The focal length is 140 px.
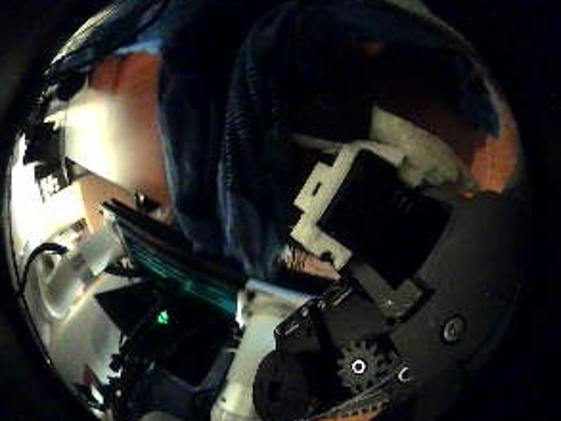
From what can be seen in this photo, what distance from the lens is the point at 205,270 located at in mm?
201

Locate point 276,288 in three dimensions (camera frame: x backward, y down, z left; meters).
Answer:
(-0.179, 0.103, 0.004)

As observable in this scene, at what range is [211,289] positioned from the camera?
218 mm

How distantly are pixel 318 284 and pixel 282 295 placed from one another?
0.194 ft

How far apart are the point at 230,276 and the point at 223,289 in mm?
47

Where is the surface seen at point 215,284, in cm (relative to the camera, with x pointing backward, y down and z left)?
(-20.6, 12.2, 10.5)

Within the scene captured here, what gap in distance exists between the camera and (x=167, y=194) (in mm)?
83

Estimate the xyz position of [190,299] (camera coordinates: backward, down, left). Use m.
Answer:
(-0.265, 0.211, 0.207)

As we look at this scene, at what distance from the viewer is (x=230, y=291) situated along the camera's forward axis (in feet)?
0.677

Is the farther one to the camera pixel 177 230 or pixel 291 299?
pixel 177 230

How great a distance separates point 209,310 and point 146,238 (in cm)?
21.3

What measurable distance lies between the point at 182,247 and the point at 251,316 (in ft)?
0.509

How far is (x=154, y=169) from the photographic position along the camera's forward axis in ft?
0.253

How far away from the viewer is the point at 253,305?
0.629 feet

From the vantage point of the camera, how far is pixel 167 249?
0.202m

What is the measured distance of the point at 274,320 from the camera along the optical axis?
17.0 centimetres

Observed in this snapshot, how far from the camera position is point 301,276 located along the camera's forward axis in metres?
0.207

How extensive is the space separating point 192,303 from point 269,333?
23.2 cm

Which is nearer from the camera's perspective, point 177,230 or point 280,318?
point 280,318

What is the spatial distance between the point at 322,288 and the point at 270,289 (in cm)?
7.7
